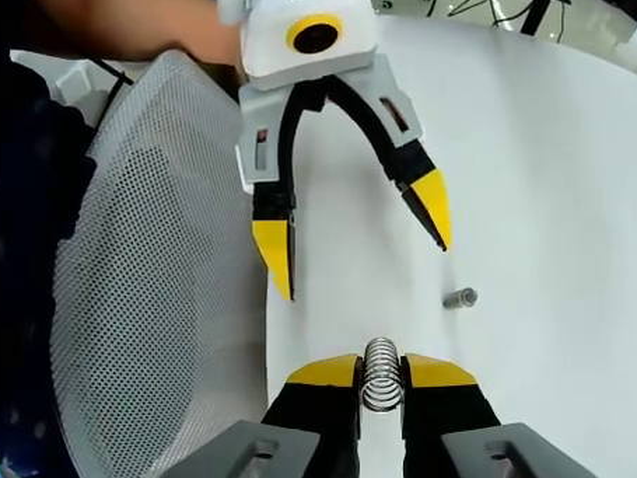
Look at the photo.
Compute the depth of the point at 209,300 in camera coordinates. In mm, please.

282 mm

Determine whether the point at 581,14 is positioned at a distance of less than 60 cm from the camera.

no

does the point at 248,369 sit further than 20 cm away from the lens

yes

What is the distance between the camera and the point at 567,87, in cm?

31.4 cm

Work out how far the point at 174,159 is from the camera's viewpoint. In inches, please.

9.3 in

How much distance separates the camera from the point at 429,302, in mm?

259 mm

